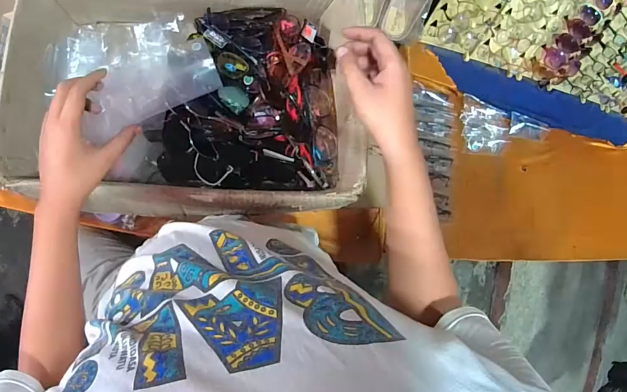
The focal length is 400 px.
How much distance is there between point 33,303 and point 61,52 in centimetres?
46.1

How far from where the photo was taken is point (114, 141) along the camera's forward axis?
1.328 feet

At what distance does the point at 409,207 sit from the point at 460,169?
57.6cm

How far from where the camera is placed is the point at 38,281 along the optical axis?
1.158 feet

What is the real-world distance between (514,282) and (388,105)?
5.296 ft

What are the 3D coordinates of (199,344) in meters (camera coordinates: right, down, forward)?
(-0.068, 0.096, 0.231)

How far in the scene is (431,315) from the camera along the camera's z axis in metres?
0.448

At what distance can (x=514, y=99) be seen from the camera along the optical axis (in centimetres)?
99.9

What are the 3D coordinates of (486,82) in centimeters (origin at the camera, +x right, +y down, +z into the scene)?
(48.8, -28.9, 97.8)

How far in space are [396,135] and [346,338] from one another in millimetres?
258

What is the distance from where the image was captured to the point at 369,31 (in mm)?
436

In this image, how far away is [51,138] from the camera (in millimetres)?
352

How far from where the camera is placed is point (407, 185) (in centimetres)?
43.8

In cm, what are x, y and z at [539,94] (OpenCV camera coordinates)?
(68.1, -26.6, 99.6)

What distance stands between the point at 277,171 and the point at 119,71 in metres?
0.332

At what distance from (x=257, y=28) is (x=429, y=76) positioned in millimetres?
484

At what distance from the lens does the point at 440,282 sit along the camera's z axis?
0.454 meters

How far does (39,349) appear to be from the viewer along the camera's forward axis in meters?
0.333
